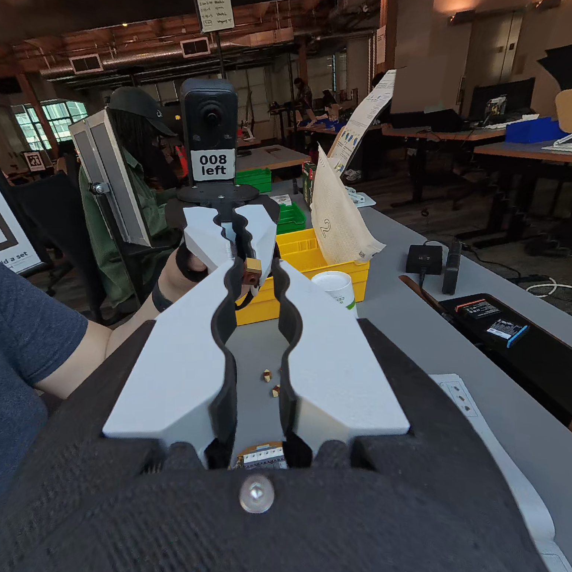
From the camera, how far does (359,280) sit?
593 mm

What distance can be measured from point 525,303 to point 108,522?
690 millimetres

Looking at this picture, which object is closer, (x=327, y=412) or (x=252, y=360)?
(x=327, y=412)

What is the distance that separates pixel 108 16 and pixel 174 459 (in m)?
5.709

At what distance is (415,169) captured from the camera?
322.7cm

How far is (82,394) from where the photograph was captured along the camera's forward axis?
2.66 inches

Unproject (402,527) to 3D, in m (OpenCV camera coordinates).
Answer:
(0.018, 0.037, 0.048)

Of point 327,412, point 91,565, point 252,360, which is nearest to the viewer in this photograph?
point 91,565

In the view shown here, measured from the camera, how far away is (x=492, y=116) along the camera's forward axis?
2.284m

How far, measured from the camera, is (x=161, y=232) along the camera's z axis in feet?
3.698

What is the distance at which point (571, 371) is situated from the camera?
433mm

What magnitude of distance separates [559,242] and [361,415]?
267.9 cm

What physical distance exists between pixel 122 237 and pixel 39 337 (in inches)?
20.15

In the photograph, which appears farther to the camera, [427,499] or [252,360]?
[252,360]

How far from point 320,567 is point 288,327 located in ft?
0.216

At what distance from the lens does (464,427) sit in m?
0.068

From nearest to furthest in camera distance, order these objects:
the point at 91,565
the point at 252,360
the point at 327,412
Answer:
1. the point at 91,565
2. the point at 327,412
3. the point at 252,360

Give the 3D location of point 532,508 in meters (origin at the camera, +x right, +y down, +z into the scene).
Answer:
(0.218, 0.200, 0.288)

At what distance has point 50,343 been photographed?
34.0cm

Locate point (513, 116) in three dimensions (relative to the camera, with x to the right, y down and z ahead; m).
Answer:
(1.617, -1.220, 2.298)

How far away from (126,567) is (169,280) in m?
0.284

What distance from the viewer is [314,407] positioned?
0.069m
